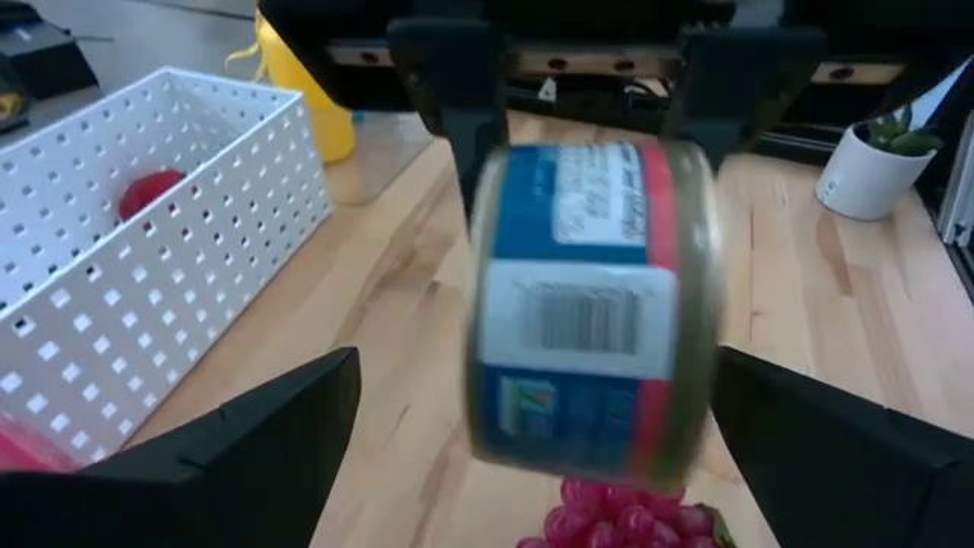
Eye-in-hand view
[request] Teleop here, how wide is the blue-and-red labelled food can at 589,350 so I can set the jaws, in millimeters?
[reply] 43mm
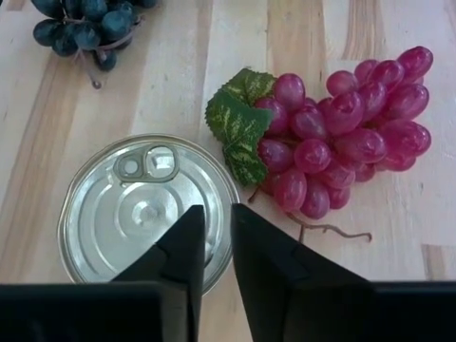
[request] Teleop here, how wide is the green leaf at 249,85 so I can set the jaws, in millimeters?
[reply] 24mm
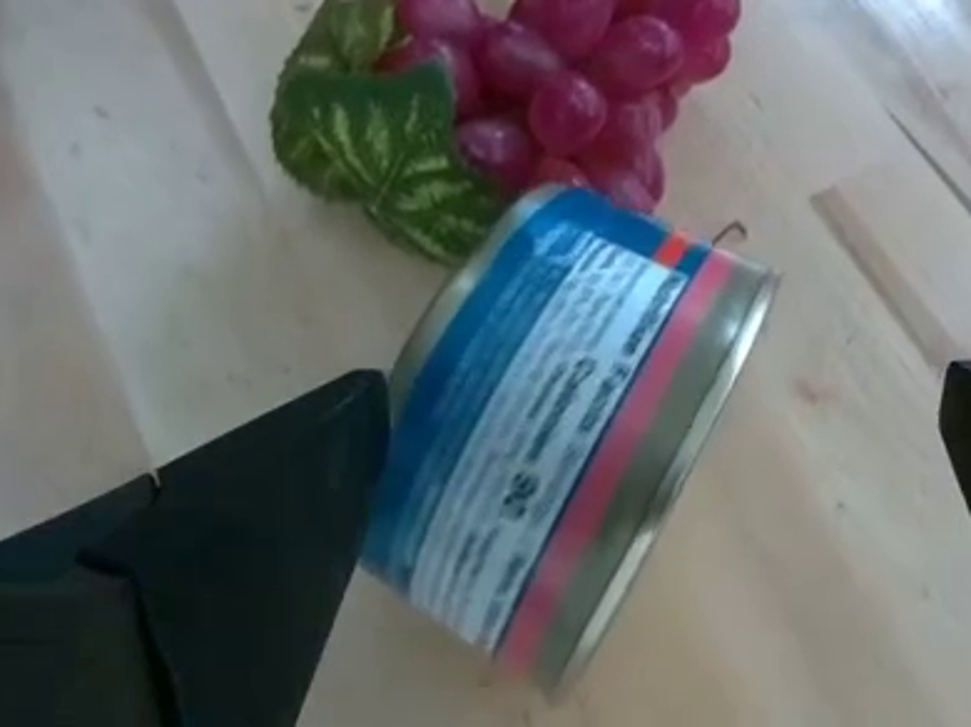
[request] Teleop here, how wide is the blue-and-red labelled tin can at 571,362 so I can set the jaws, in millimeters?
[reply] 42mm
